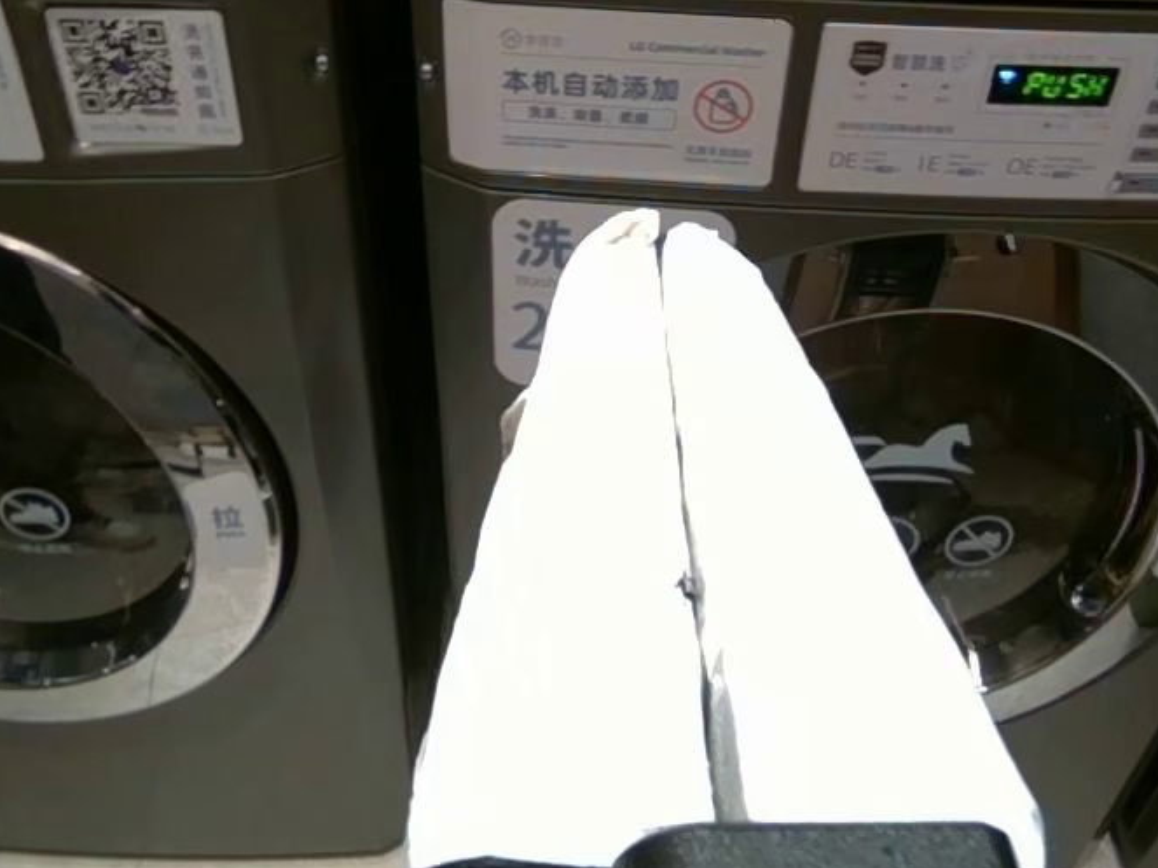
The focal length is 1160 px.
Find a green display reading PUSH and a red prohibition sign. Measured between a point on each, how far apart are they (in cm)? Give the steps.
Green display reading PUSH: pixel (1029, 86), depth ≈ 64.8 cm
Red prohibition sign: pixel (727, 103), depth ≈ 66.8 cm
Offset in the image plane ≈ 16.8 cm
Depth offset = 66.8 - 64.8 = 2.0 cm
Straight-line distance = √(offset in the image plane² + depth offset²) = √(16.8² + 2.0²) = 16.9 cm
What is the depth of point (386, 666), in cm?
108.9
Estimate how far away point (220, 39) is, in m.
0.672
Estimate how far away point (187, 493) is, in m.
0.901
